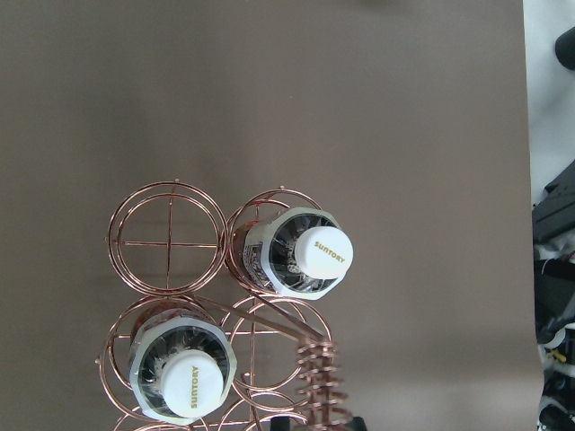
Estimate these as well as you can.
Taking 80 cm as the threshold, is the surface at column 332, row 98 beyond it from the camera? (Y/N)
N
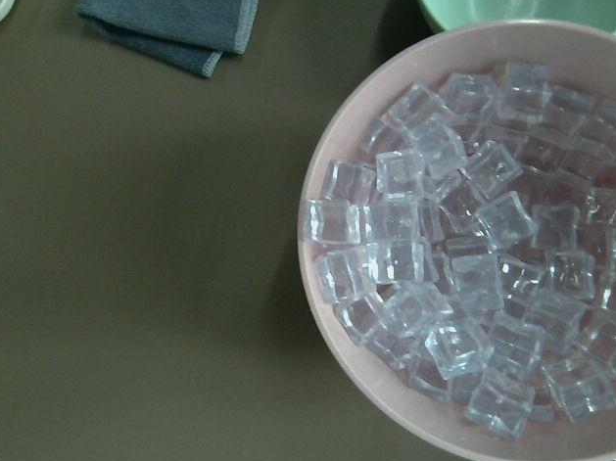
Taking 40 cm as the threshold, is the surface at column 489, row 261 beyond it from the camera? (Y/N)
N
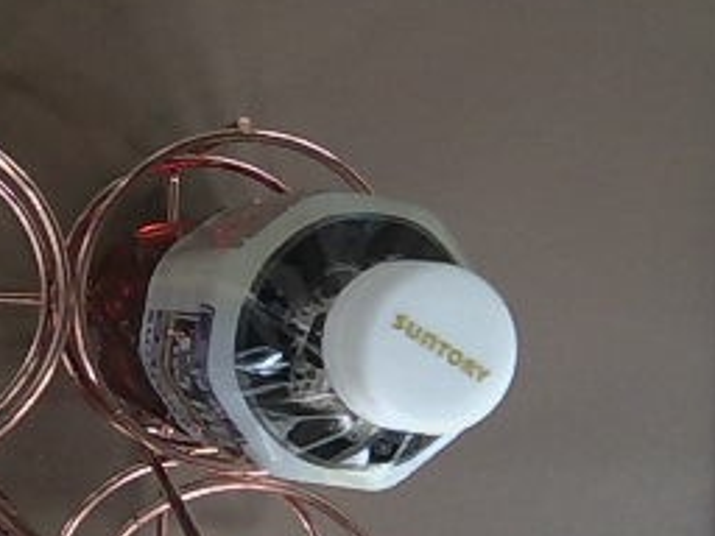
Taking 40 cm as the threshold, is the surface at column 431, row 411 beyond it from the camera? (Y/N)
N
